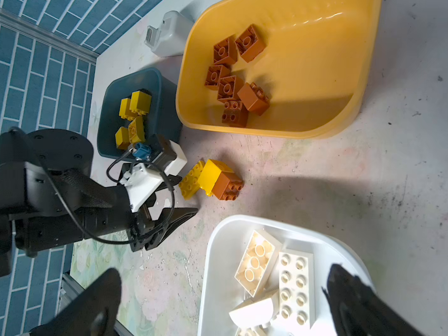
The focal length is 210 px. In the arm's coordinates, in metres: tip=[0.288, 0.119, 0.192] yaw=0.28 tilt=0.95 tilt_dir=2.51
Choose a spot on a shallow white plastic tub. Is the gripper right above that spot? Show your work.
Shallow white plastic tub: at (224, 293)
Spot straight below the gripper: (328, 236)
Offset right in the picture ≈ -0.119 m
Offset up in the picture ≈ -0.066 m
Picture right, in the arm's axes = (cos(yaw), sin(yaw)) = (cos(0.28), sin(0.28)) = (0.961, 0.276)
Picture up, in the arm's axes = (-sin(yaw), cos(yaw)) = (-0.276, 0.961)
Move = offset right × picture right + offset up × picture up = -0.119 × (0.961, 0.276) + (-0.066) × (-0.276, 0.961) = (-0.096, -0.096) m
New position = tip + move = (0.288, 0.119) + (-0.096, -0.096) = (0.192, 0.023) m
Distance to move = √((-0.096)² + (-0.096)²) = 0.136 m
Lined up (within 0.02 m)? 0.136 ≥ 0.02, so no
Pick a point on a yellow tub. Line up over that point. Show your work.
Yellow tub: at (313, 11)
Spot straight below the gripper: (328, 236)
Offset right in the picture ≈ 0.018 m, ignoring height (the point only appears left of the landing spot because of the viewpoint)
Offset up in the picture ≈ 0.248 m
Picture right, in the arm's axes = (cos(yaw), sin(yaw)) = (cos(0.28), sin(0.28)) = (0.961, 0.276)
Picture up, in the arm's axes = (-sin(yaw), cos(yaw)) = (-0.276, 0.961)
Move = offset right × picture right + offset up × picture up = 0.018 × (0.961, 0.276) + 0.248 × (-0.276, 0.961) = (-0.051, 0.243) m
New position = tip + move = (0.288, 0.119) + (-0.051, 0.243) = (0.237, 0.362) m
Distance to move = √((-0.051)² + 0.243²) = 0.248 m
Already lined up (within 0.02 m)? 0.248 ≥ 0.02, so no
